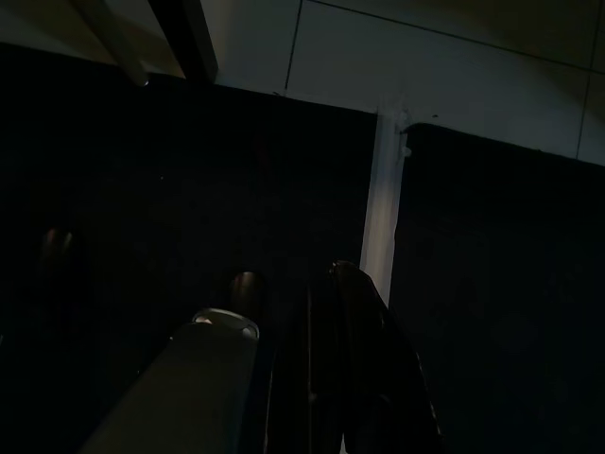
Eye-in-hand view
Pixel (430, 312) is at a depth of 67.7 centimeters.
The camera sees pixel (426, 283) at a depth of 67.6 centimeters.
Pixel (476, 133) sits 69.6 centimeters from the camera.
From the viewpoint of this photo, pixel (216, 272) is 63.3 centimeters away.
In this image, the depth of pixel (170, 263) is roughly 62.5 centimeters.
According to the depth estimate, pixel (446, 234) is 68.1 centimeters from the camera.
